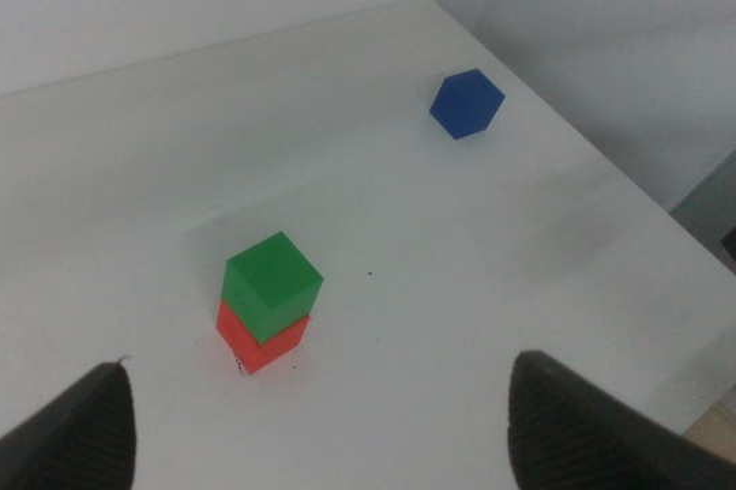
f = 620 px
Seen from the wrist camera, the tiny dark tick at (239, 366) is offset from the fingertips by 0.053 meters left.
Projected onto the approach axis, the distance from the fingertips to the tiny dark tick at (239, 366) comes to 0.324 meters.
